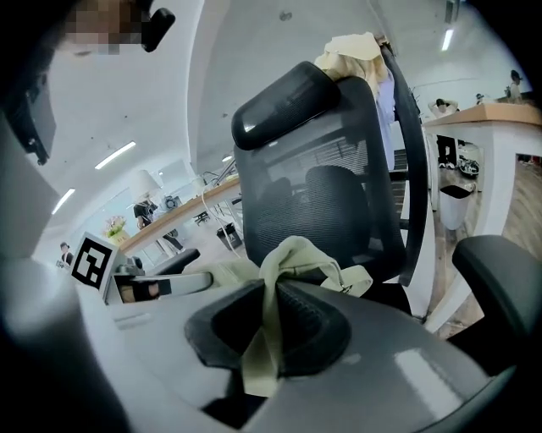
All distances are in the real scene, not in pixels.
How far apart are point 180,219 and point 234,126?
1.450 feet

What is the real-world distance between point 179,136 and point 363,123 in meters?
4.80

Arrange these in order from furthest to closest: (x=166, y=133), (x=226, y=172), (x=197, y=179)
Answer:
(x=166, y=133), (x=226, y=172), (x=197, y=179)

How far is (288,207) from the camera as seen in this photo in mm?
352

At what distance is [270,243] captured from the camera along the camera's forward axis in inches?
15.31

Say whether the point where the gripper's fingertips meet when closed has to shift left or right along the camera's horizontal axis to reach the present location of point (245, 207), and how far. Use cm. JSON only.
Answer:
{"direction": "left", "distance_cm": 8.4}

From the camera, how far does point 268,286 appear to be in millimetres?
99

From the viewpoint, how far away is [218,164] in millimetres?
5732

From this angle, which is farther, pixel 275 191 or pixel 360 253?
pixel 275 191

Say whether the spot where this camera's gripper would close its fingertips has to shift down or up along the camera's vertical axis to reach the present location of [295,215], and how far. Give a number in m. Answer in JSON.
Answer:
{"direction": "up", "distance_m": 0.056}

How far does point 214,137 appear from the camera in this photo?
3.96m

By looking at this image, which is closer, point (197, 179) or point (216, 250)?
point (197, 179)

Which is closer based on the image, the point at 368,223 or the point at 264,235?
the point at 368,223

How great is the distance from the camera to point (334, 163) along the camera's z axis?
0.27 metres

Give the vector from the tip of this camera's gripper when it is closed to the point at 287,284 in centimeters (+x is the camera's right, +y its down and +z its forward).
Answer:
(2.0, 0.3, -1.0)

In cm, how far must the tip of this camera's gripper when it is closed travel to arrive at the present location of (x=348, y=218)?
24.1

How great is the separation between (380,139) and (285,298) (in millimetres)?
345

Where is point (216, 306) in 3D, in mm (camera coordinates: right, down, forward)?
(-32, 53, 62)

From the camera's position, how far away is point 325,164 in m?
0.29

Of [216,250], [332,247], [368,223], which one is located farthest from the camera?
[216,250]

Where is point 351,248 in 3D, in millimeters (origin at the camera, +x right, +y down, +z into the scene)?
(184, 74, 260)

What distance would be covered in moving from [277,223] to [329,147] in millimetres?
249

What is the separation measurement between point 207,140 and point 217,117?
3.308 ft

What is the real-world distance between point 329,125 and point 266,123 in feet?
0.62

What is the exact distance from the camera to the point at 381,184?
209 mm

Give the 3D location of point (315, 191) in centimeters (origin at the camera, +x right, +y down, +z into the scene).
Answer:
(11.1, -6.2, 30.6)

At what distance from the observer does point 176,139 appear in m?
3.06
